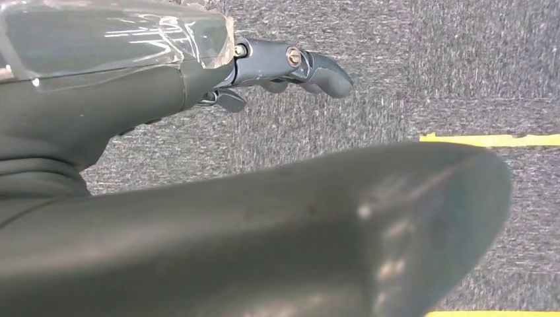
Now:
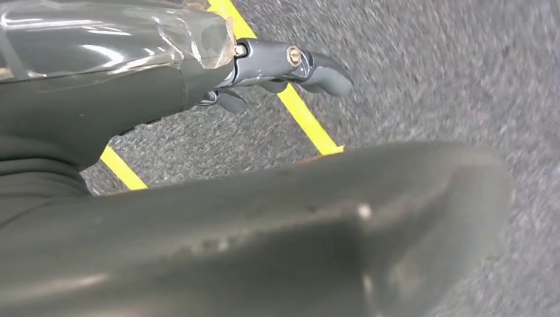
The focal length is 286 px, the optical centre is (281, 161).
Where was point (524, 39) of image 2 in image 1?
[519, 82]
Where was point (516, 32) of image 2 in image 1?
[510, 76]
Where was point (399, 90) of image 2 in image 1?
[406, 135]
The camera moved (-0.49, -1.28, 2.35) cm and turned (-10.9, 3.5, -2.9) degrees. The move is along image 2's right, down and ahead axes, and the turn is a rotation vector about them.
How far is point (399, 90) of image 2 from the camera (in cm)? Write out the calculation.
Match in image 1: (406, 135)
Lens distortion: small
With the camera's turn undone = (406, 135) rotated by (10.9, -3.5, 2.9) degrees = (392, 86)
Disparity in x = 392 − 399 = -7 px, too small to triangulate
Depth by eye ≈ 58.2 cm
